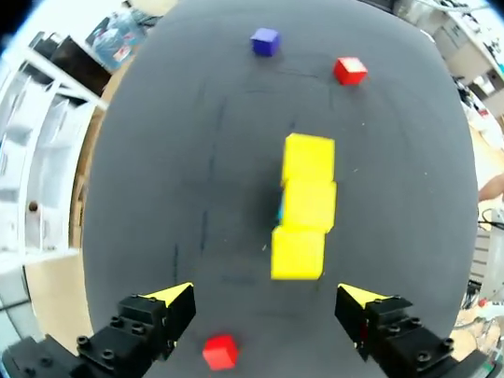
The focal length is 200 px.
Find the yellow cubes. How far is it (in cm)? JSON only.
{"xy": [308, 205], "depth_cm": 11.7}
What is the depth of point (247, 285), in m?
0.205
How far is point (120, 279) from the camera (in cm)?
20.7
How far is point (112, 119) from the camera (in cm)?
21.2
